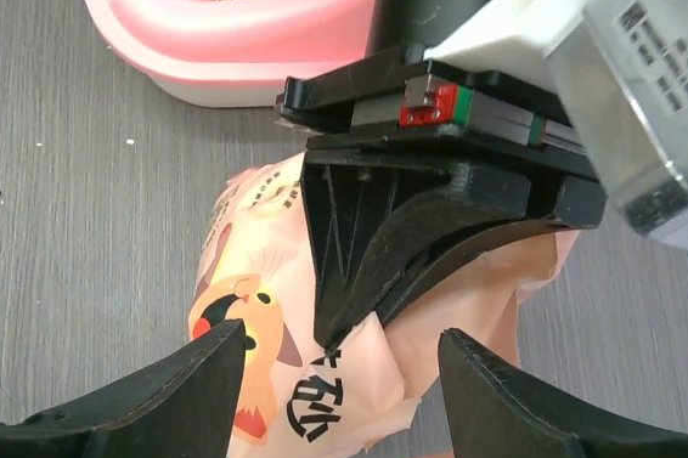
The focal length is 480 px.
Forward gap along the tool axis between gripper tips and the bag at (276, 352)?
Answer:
About 32 millimeters.
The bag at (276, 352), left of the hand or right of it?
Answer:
Left.
